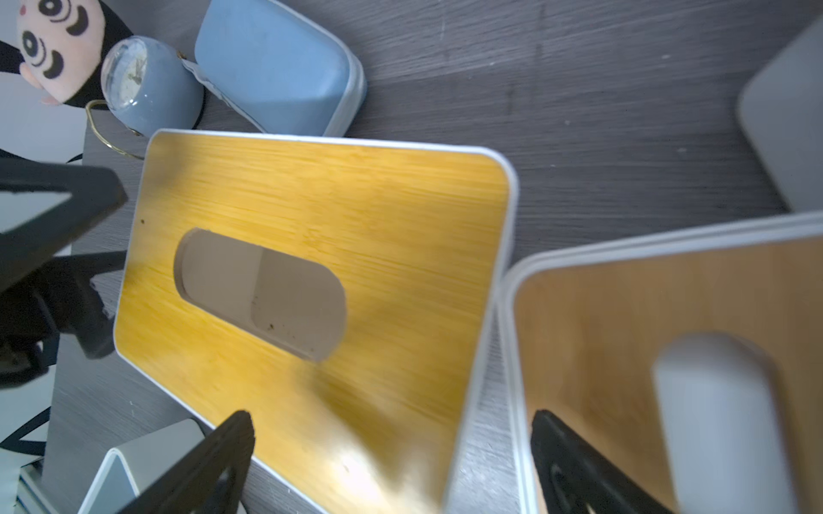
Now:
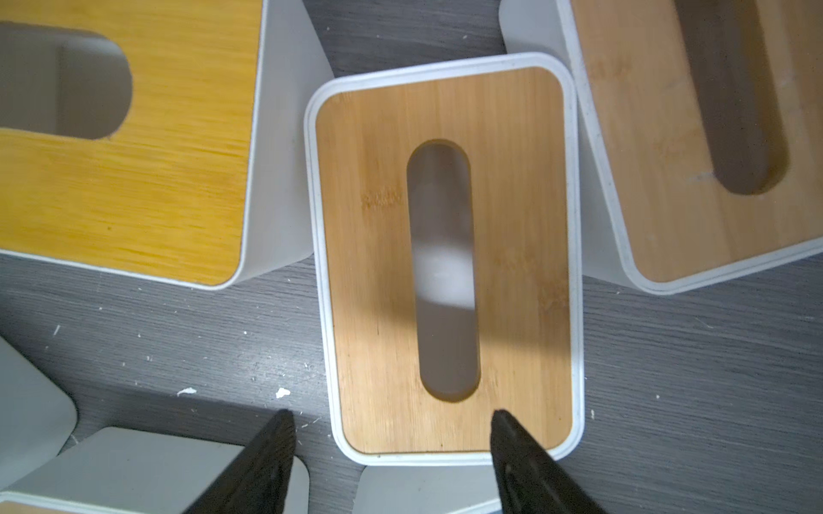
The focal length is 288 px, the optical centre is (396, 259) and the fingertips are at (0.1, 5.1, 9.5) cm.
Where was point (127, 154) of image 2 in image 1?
[331, 384]
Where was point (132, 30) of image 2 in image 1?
[356, 269]
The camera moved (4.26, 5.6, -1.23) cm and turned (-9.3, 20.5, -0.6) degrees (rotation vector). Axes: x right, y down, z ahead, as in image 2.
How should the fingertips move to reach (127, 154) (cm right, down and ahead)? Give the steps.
Match in image 1: (331, 384)
Lens distortion: small, but non-square pixels can throw off triangulation
Depth ≈ 10.7 cm
Right of the camera ≈ -10.0 cm
Down from the camera ≈ -3.7 cm
Offset = (right, down, depth) − fingertips = (-10.0, -3.7, 10.7) − (0.1, 5.1, 9.5) = (-10.1, -8.8, 1.2) cm
Between the fingers? no
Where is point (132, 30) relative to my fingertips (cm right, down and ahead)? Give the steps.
Match in image 1: (356, 269)
Lens distortion: small, but non-square pixels can throw off triangulation
Depth ≈ 10.3 cm
Right of the camera ≈ -9.4 cm
Down from the camera ≈ -7.7 cm
Offset = (right, down, depth) − fingertips = (-9.4, -7.7, 10.3) − (0.1, 5.1, 9.5) = (-9.5, -12.8, 0.8) cm
Between the fingers? no
